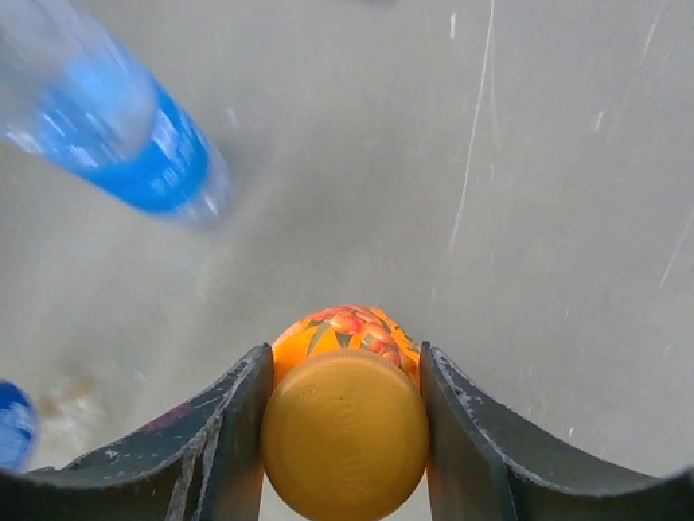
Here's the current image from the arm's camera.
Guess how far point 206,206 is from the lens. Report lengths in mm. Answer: Close to 333 mm.
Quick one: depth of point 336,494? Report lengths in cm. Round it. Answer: It's 11 cm away.
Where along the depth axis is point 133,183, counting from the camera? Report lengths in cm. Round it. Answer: That's 27 cm.
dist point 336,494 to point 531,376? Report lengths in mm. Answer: The distance is about 216 mm.
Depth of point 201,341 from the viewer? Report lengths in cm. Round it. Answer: Roughly 34 cm from the viewpoint.
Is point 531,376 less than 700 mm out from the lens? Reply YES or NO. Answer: YES.
